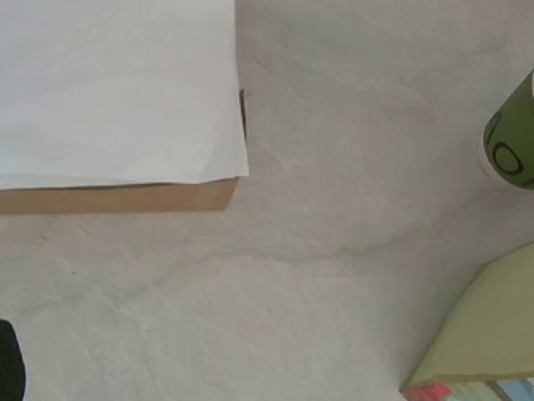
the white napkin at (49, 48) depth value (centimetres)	35.7
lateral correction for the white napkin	left
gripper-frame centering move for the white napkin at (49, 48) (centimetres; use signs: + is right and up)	-15.6, -5.0
